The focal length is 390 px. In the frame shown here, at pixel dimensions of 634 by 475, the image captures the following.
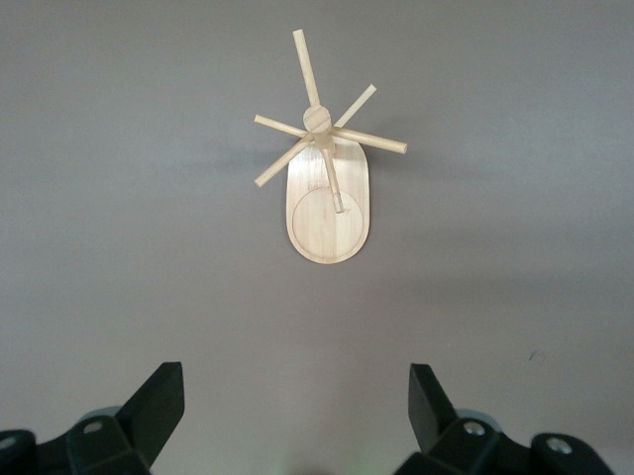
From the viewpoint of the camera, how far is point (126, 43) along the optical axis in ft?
2.057

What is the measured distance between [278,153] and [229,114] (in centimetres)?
10.5

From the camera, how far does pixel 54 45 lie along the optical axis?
0.633 m

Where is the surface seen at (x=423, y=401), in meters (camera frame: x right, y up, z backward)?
(0.034, -0.053, -0.127)

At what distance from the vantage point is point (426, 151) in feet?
2.054

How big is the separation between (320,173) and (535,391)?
0.536 meters

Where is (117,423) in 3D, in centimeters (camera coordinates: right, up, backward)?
(-5.8, -5.2, -10.8)

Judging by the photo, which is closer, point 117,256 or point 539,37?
point 539,37

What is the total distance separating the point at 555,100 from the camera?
1.983 ft

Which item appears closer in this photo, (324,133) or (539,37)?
(324,133)

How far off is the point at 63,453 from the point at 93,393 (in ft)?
2.475

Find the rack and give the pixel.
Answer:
[327,197]

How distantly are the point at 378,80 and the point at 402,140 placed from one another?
4.01 inches

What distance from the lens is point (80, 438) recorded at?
0.327 ft

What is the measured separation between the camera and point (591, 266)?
63.7cm

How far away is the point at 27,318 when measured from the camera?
70.4cm

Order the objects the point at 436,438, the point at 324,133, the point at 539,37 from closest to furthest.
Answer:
the point at 436,438 < the point at 324,133 < the point at 539,37

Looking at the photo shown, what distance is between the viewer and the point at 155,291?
2.246 ft
